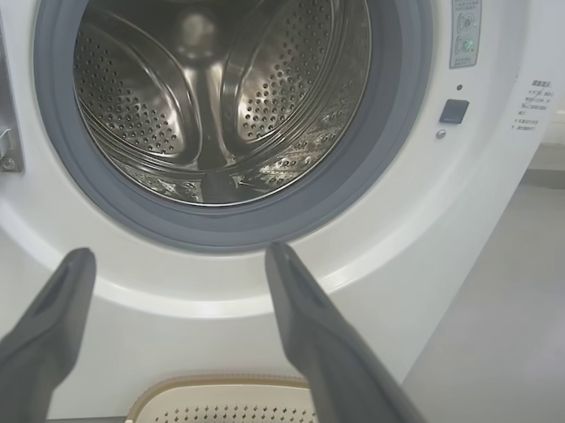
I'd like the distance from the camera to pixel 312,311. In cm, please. 8.2 cm.
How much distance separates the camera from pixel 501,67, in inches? I'd estimate 15.4 in.
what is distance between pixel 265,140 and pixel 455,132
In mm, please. My estimate is 364 mm.
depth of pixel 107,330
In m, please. Pixel 107,330 sits about 0.409 m away.
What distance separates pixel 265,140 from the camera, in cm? Its depth is about 72.9 cm.
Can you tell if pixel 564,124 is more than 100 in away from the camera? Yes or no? no
